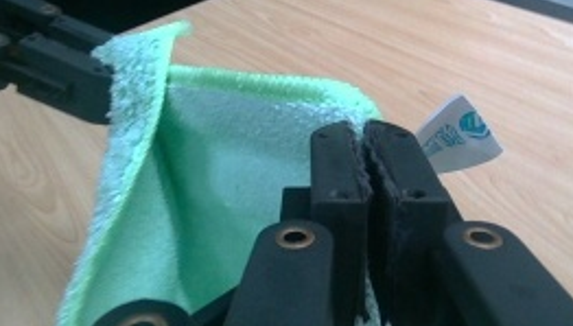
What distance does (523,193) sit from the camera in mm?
315

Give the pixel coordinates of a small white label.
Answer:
(460, 132)

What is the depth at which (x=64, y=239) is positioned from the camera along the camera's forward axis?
32.8cm

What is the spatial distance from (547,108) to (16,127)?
17.90 inches

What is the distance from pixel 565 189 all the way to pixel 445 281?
0.30 metres

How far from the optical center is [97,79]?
0.17 metres

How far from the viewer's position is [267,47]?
49.6 cm

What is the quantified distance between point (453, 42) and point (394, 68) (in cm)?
8.1

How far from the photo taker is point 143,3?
3.545ft

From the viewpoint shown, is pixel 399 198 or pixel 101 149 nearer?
pixel 399 198

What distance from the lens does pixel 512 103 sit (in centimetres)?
38.7

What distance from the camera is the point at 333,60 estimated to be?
1.522ft

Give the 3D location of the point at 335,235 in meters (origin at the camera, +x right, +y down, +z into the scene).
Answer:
(0.008, 0.011, 0.075)

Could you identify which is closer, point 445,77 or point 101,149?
point 101,149

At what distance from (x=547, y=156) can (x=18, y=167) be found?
16.00 inches

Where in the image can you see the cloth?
[217, 189]

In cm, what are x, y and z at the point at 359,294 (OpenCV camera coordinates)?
(1.2, 2.2, 8.0)

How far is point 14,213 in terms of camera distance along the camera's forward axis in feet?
1.15

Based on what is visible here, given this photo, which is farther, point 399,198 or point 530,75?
point 530,75
